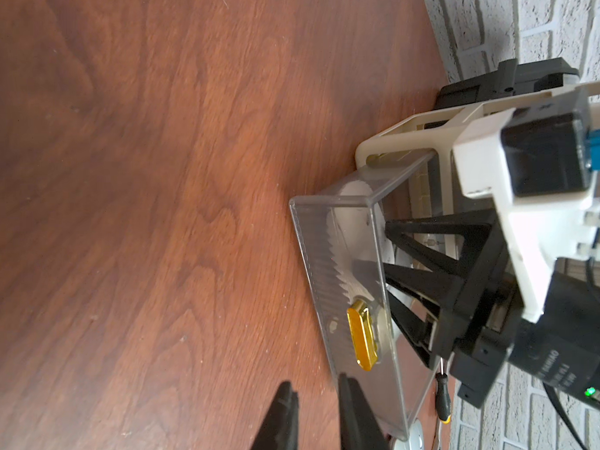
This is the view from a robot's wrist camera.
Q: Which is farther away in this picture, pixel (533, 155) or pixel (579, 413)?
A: pixel (579, 413)
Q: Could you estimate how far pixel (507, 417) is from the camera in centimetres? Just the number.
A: 62.8
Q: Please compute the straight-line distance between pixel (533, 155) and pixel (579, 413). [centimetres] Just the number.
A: 74.9
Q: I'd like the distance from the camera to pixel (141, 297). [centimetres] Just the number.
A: 14.1
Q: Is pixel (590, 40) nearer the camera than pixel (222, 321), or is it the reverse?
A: pixel (222, 321)
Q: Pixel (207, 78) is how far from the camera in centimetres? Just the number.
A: 16.0
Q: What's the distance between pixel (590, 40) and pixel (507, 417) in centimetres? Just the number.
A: 70.3
